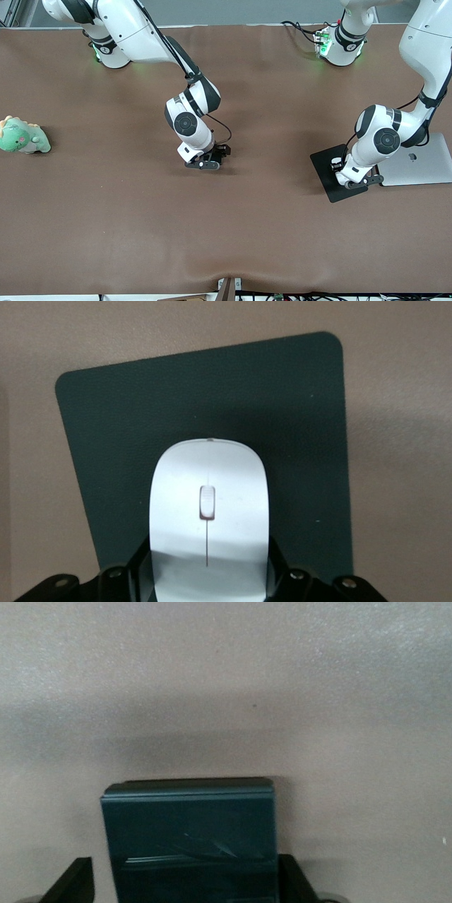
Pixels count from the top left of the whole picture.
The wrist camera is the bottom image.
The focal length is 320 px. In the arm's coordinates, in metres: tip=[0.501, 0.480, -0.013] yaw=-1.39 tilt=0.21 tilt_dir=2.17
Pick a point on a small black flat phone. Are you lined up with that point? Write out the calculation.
Small black flat phone: at (192, 853)
Going straight down, the gripper lands at: (185, 863)
Gap right in the picture ≈ 0.012 m
Gap up in the picture ≈ 0.024 m
Picture right, in the arm's axes = (cos(yaw), sin(yaw)) = (cos(-1.39), sin(-1.39)) = (0.180, -0.984)
Picture up, in the arm's axes = (-sin(yaw), cos(yaw)) = (0.984, 0.180)
Move = gap right · picture right + gap up · picture up = 0.012 · (0.180, -0.984) + 0.024 · (0.984, 0.180) = (0.026, -0.007) m
Target = tip + move = (0.501, 0.480) + (0.026, -0.007) = (0.527, 0.473) m
Length of the move = √(0.026² + (-0.007)²) = 0.027 m
Lined up (within 0.02 m)? 0.027 ≥ 0.02, so no
